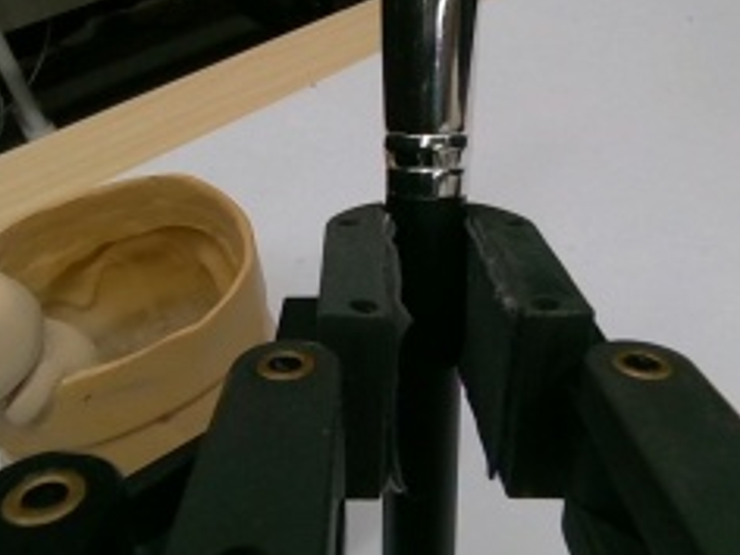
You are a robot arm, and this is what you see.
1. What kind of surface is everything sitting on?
A plain whitish-grey surface with a light wood edge
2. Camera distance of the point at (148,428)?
15.4 centimetres
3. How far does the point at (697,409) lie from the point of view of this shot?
6.5 centimetres
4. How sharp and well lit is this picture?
It is fairly soft and low in detail, with dim, muted indoor lighting.
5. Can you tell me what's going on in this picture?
A black gripper's two jaws are positioned around an upright black rod with a shiny silver section, next to a tan, hollow container with a rounded whitish shape at its side.
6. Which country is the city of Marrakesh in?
Morocco
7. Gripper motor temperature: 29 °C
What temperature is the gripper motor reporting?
The gripper motor is reporting 29 °C.
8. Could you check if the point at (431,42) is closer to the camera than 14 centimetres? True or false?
True
